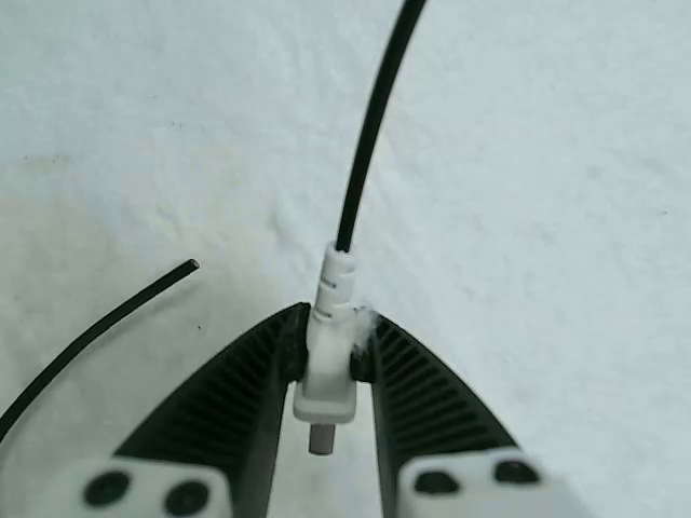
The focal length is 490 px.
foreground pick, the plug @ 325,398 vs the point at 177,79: The plug @ 325,398
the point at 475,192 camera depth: 184 mm
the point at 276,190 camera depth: 191 mm
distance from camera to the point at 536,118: 185 mm
